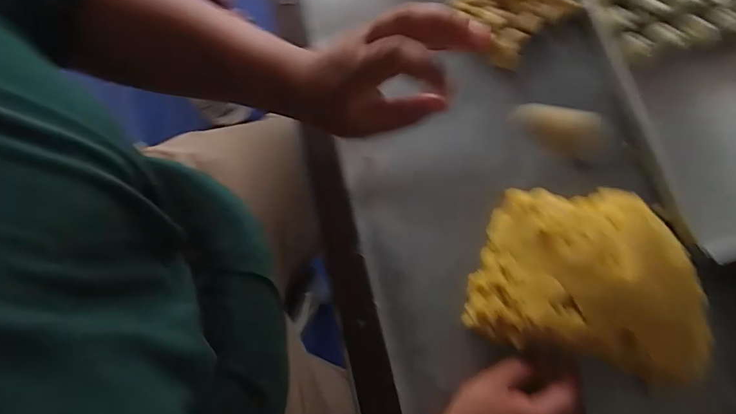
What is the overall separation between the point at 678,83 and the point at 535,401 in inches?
15.43

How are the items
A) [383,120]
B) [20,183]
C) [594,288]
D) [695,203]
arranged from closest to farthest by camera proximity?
[20,183] < [383,120] < [594,288] < [695,203]

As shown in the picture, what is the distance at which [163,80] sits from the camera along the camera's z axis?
36.5cm

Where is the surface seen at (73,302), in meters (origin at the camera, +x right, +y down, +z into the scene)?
(-0.132, 0.043, 0.200)

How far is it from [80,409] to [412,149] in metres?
0.386

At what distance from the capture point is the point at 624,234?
0.393 m

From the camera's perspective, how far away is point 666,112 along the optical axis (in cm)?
49.4

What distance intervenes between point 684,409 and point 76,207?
54.7 cm

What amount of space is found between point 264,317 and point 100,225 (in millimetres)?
180

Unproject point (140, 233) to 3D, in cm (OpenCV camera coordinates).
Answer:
(-13.2, 1.5, 26.0)

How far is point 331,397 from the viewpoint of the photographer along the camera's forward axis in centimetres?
53.3

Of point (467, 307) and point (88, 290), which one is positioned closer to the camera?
point (88, 290)

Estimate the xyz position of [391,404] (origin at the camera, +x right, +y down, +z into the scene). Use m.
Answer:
(0.027, 0.216, 0.484)

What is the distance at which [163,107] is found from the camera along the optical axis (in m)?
0.747

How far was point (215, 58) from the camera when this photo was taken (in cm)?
35.0

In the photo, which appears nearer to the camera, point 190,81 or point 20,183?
point 20,183

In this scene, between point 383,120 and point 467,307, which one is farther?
point 467,307

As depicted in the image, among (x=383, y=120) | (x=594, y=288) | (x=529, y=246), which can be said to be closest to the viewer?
(x=383, y=120)

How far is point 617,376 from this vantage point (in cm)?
43.2

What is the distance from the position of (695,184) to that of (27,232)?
58.8 cm

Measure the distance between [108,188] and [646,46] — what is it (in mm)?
557

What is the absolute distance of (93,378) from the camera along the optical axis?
195mm

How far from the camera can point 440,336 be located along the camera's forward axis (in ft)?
1.439
